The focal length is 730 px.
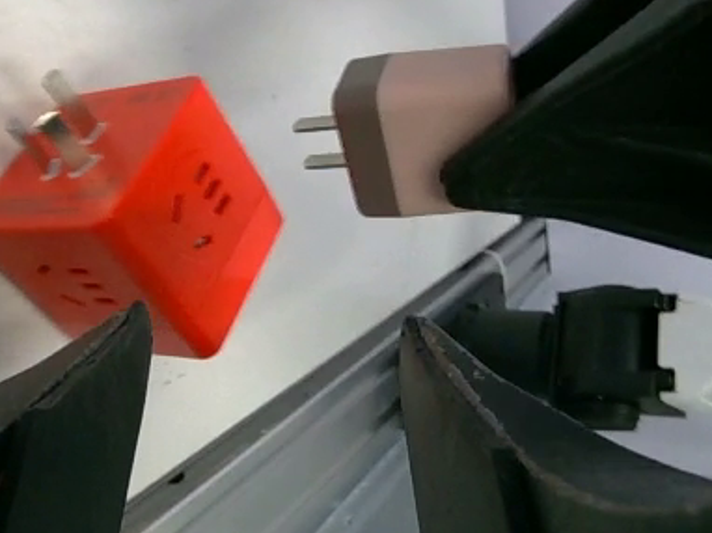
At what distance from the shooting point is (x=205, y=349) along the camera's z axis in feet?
0.671

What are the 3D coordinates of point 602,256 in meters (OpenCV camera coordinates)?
(0.255, -0.011, 0.776)

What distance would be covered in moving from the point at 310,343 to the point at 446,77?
212 mm

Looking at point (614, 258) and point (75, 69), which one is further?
point (614, 258)

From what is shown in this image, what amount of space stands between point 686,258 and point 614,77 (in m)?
0.643

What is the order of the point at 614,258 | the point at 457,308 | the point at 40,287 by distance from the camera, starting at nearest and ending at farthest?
the point at 40,287 < the point at 457,308 < the point at 614,258

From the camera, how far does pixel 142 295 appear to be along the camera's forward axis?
188mm

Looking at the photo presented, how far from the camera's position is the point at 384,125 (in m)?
0.185

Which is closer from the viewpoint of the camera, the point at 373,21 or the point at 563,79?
the point at 563,79

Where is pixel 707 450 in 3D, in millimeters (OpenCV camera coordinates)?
(353, 185, 765)

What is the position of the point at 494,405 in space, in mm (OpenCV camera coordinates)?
(18, 18, 98)

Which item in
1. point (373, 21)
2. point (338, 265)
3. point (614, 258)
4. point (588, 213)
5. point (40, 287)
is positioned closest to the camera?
point (588, 213)

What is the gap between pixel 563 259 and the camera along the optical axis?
0.798 meters

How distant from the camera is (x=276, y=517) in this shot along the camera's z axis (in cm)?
34.1

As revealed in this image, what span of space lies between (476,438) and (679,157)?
0.104 m

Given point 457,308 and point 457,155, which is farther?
point 457,308

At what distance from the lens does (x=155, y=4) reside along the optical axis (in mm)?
265

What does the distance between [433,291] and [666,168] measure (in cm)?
35.5

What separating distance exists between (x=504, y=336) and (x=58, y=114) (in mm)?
377

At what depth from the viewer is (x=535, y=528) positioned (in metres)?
0.066

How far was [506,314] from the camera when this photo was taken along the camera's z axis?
0.524m

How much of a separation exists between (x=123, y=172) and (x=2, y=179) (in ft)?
0.167

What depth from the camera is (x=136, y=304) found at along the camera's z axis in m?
0.162
